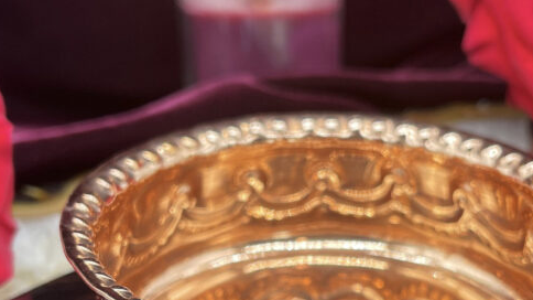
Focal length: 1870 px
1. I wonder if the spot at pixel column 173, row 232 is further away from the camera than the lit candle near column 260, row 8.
no
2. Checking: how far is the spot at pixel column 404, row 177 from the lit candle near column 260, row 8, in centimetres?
It comes to 13.9 cm.
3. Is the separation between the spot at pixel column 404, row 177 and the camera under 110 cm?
yes
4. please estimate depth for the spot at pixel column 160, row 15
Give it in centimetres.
I'd estimate 65.6 cm.
